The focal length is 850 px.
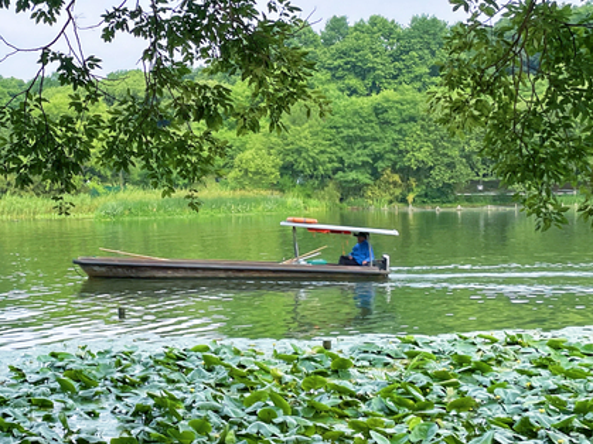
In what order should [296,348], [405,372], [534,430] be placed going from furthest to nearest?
[296,348] > [405,372] > [534,430]

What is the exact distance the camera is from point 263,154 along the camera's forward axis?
159 ft

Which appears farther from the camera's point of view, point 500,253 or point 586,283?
point 500,253

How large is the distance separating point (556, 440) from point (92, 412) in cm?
270

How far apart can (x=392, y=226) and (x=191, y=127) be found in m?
32.0

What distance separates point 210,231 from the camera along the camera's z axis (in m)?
33.3

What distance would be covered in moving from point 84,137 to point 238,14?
1.23m

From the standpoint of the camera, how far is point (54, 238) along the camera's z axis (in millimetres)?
29260

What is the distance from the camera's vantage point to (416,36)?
68.0 metres

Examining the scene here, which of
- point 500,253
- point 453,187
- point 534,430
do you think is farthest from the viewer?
point 453,187

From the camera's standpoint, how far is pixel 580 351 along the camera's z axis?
25.7 ft

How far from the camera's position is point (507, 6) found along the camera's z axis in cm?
520

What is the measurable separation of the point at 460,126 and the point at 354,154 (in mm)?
47511

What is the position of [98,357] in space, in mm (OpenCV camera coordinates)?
(-1802, 1232, 7651)

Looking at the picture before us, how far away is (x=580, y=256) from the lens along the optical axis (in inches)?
969

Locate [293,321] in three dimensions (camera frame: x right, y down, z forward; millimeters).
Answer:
(-96, 1665, 14699)

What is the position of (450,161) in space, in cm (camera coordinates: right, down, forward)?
(897, -368, 5345)

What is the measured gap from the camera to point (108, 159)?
526 centimetres

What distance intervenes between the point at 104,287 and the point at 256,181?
32055 millimetres

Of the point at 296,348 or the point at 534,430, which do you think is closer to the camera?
the point at 534,430

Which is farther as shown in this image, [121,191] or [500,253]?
[121,191]

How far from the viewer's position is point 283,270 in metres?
18.7

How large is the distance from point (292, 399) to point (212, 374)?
1.19 m
